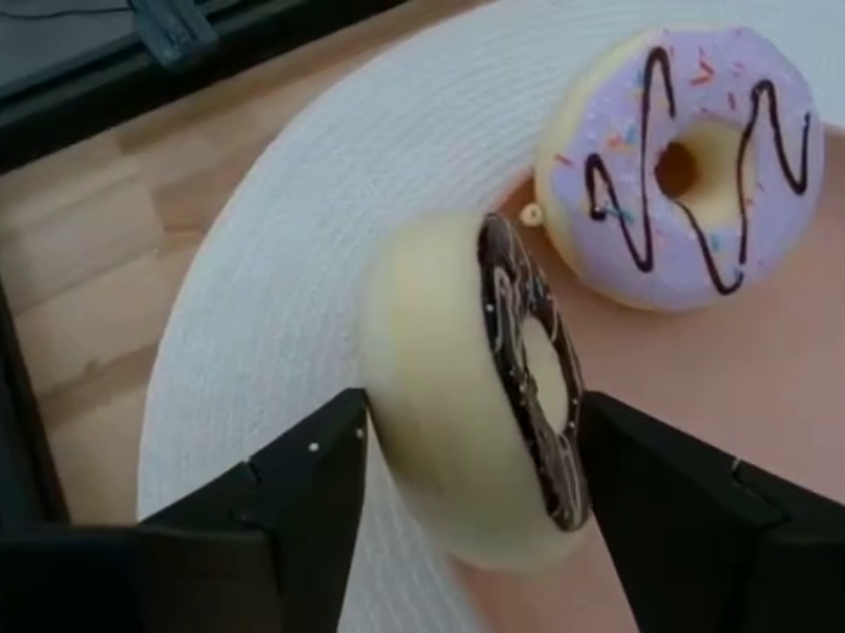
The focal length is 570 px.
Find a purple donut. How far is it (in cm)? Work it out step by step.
Position in the image: (683, 160)
Edge pixels: (578, 273), (787, 64)
Span in the image = √((787 − 578)² + (273 − 64)²) = 296 px
True span ≈ 8.2 cm
Depth = focal length × true span / span in the image = 570 × 8.2 / 296 = 15.8 cm
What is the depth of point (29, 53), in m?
0.232
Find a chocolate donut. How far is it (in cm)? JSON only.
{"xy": [507, 405], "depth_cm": 9.3}
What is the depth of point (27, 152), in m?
0.224
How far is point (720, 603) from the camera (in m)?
0.064
